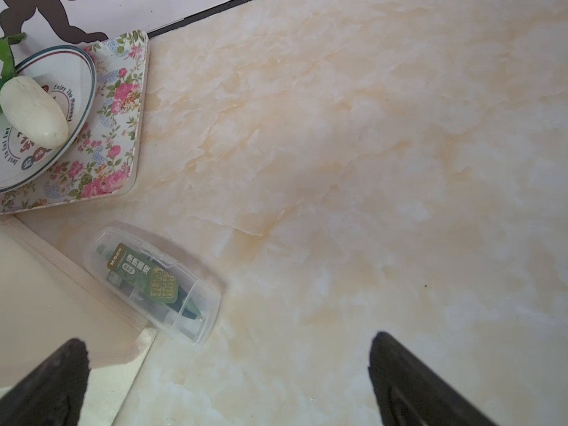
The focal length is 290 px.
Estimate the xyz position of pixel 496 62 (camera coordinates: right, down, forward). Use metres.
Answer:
(0.168, -0.115, 0.264)

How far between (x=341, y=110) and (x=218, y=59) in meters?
0.151

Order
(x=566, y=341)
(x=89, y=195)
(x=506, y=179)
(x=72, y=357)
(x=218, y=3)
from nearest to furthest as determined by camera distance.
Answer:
1. (x=72, y=357)
2. (x=566, y=341)
3. (x=506, y=179)
4. (x=89, y=195)
5. (x=218, y=3)

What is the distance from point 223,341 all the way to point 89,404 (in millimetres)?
110

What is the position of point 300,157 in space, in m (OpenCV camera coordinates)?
(0.012, -0.046, 0.258)

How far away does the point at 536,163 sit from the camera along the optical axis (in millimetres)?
235

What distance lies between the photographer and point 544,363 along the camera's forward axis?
20.1 centimetres

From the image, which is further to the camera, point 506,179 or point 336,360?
point 506,179

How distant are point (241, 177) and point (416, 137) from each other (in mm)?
145

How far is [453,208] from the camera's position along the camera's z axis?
0.232 meters

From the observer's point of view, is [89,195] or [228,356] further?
[89,195]

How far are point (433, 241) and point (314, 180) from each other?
9.2cm

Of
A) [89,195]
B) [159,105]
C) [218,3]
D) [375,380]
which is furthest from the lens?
[218,3]

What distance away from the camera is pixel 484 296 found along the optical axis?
8.40 inches

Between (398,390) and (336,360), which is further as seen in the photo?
(336,360)

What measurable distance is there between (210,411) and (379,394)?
0.152 metres

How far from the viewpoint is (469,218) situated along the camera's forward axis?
229mm

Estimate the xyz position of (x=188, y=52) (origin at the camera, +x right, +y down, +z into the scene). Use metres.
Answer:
(-0.115, -0.180, 0.320)

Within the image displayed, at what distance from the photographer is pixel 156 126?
0.291m

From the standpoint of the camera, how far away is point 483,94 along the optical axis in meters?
0.256

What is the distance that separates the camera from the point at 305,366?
0.210 meters

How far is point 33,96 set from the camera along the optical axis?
0.264 meters

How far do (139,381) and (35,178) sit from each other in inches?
9.70
